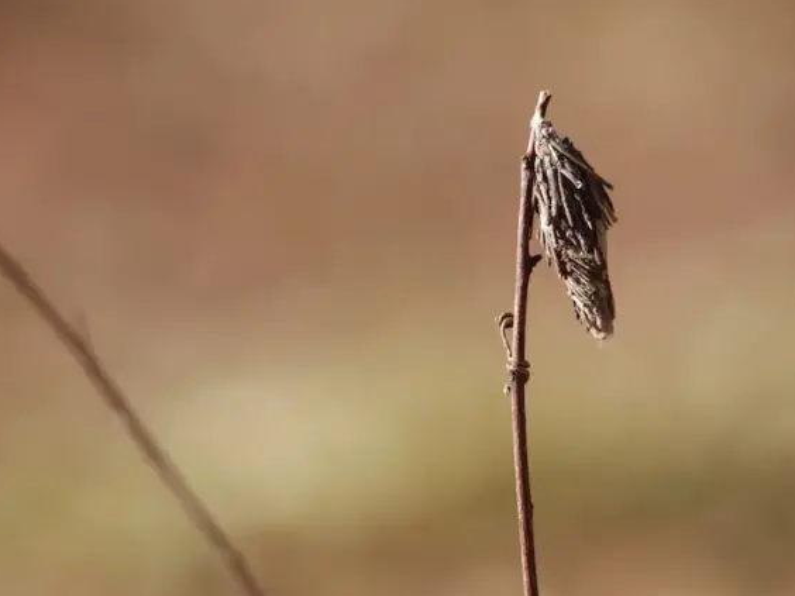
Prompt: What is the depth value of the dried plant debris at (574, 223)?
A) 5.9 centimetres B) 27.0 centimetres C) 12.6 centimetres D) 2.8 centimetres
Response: B

